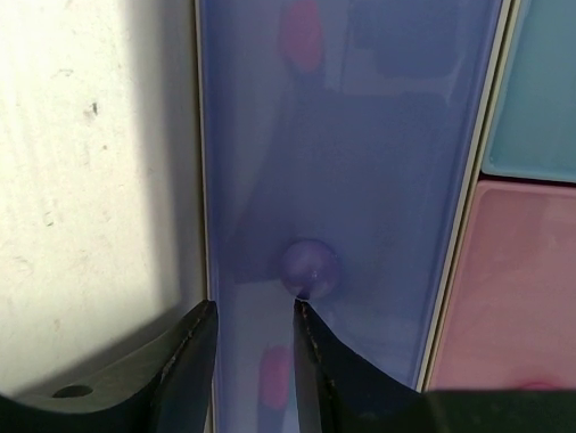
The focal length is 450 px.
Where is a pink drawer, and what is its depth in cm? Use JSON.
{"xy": [540, 316], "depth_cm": 14.0}
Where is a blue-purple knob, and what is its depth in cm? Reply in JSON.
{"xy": [310, 264], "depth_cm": 14.3}
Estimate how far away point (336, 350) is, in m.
0.100
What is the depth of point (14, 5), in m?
0.065
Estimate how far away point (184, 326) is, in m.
0.117
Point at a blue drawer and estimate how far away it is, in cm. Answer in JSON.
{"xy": [343, 86], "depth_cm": 12.0}
